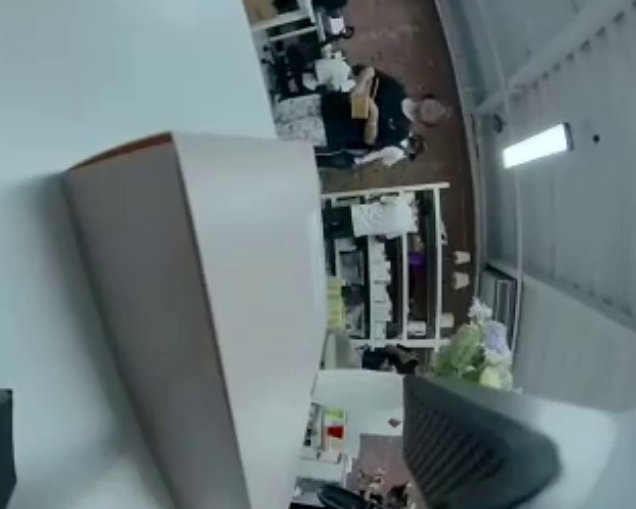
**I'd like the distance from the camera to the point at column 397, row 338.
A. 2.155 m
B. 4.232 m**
B.

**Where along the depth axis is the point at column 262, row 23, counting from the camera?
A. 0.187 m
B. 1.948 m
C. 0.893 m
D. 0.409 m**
B.

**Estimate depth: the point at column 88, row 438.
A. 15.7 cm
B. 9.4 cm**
B.

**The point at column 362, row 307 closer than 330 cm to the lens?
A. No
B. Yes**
A.

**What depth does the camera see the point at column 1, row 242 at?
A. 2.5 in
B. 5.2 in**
A.

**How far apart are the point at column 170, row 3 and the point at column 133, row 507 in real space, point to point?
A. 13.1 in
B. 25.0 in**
A.

